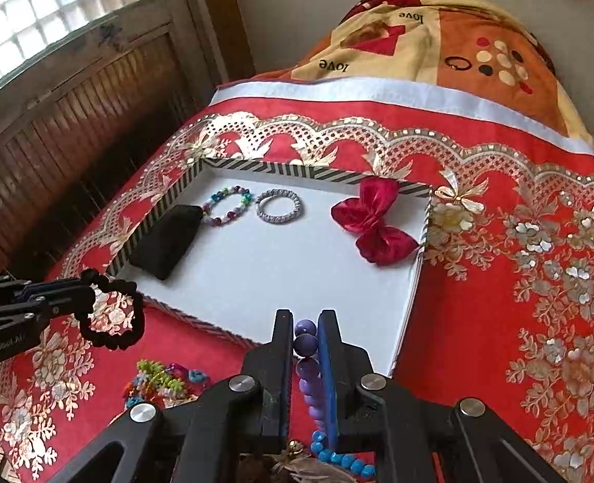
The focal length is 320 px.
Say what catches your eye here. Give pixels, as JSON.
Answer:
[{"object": "purple bracelet", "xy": [307, 344]}]

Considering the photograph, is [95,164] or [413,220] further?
[95,164]

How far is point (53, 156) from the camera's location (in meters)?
0.469

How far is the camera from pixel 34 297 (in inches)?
6.19

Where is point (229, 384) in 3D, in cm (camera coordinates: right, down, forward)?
(-1.8, 3.8, 7.8)

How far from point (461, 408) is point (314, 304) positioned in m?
0.240

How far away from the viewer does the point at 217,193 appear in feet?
1.411

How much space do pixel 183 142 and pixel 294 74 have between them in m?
0.245

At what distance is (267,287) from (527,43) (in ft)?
2.206

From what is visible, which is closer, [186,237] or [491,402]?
[491,402]

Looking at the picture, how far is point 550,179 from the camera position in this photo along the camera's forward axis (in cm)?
32.8

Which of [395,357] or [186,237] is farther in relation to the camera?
[186,237]

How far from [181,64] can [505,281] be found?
815 mm

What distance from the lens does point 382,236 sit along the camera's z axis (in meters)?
0.321

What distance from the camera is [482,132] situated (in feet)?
1.236

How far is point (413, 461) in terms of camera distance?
5.1cm

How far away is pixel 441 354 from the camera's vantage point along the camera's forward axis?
247 millimetres

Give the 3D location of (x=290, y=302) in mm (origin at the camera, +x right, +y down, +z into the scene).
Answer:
(-6, 60, 310)
